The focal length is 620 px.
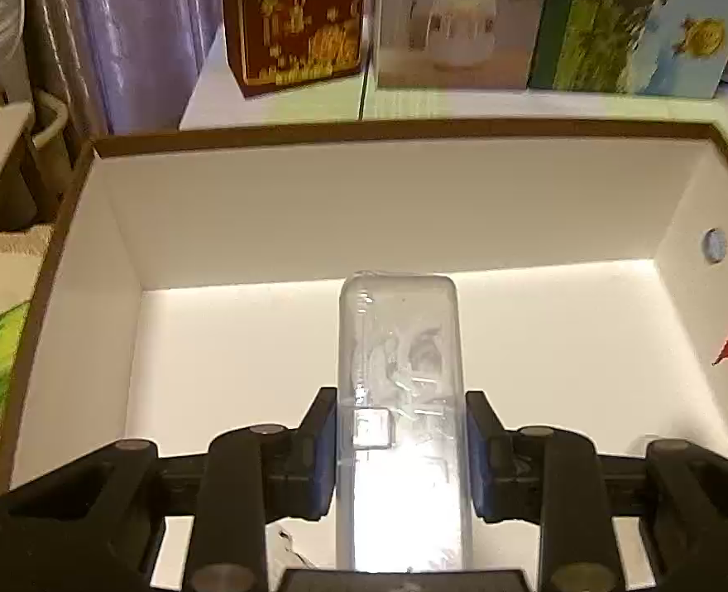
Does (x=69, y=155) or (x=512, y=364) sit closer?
(x=512, y=364)

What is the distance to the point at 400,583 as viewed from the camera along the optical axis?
2.46 inches

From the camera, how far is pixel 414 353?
141 mm

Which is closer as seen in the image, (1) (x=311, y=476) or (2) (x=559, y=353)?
(1) (x=311, y=476)

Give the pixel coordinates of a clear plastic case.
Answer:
[399,357]

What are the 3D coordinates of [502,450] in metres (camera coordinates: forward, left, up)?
(0.104, -0.024, -0.027)

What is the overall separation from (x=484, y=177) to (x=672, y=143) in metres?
0.111

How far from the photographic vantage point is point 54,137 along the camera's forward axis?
1.311 m

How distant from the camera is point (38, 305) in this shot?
0.221 metres

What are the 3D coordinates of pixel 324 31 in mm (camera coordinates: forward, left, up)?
(471, 34, 215)

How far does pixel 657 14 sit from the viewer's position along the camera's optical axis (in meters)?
0.447

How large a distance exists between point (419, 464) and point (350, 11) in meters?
0.428

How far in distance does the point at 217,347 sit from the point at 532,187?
19.7 cm

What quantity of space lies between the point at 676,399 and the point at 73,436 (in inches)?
12.44

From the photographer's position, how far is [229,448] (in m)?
0.096

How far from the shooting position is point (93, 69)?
1.405m

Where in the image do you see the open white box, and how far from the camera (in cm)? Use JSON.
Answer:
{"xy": [388, 217], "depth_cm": 33.5}

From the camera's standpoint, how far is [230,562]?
6.7 cm

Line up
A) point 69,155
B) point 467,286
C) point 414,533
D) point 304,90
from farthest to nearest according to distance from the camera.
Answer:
point 69,155 > point 304,90 > point 467,286 > point 414,533
